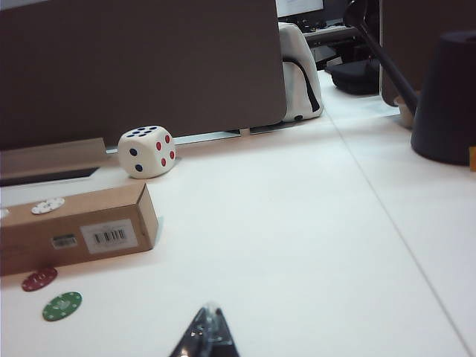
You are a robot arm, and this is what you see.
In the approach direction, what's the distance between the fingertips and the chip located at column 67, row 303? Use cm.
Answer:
17.1
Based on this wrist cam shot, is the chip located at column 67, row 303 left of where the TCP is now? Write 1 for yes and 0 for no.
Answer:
1
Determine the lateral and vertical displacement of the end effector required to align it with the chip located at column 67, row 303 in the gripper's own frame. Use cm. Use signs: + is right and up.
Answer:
(-17.9, -21.9)
